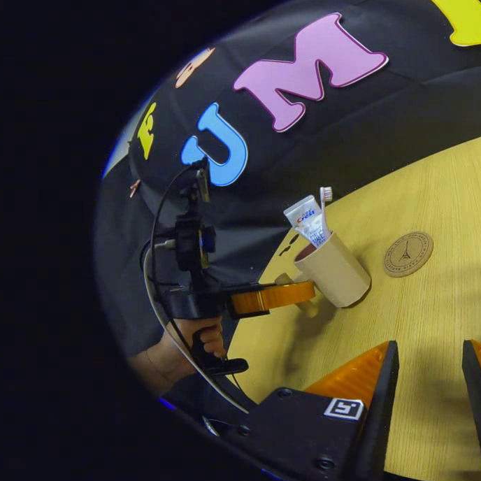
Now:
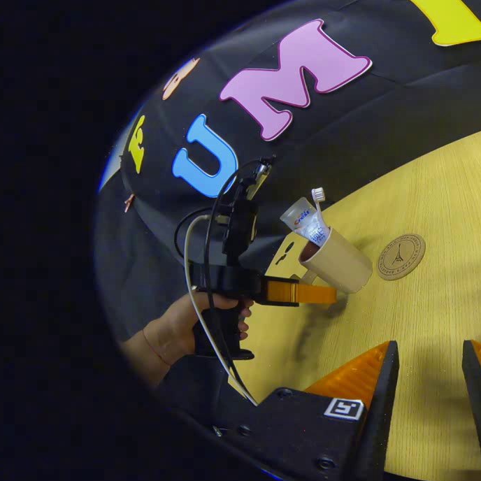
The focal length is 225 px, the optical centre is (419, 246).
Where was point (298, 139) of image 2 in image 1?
[309, 132]
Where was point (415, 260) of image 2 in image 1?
[423, 258]
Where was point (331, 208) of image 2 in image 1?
[337, 203]
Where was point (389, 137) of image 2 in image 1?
[401, 134]
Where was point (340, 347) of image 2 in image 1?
[341, 341]
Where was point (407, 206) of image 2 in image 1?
[416, 204]
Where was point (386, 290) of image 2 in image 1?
[392, 287]
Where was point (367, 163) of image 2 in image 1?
[377, 159]
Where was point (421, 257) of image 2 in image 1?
[428, 255]
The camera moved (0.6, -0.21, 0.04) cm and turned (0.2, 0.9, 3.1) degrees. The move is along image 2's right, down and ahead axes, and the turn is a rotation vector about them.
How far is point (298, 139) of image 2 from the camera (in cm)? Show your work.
In image 1: (309, 132)
Lens distortion: too large to triangulate
Depth ≈ 49.4 cm
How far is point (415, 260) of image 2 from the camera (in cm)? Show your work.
In image 1: (423, 258)
Lens distortion: small
Without the rotation = (423, 258) rotated by (-0.2, -0.9, -3.1) degrees = (420, 259)
Parallax in x = 420 − 415 = 5 px, too small to triangulate
Depth ≈ 31.7 cm
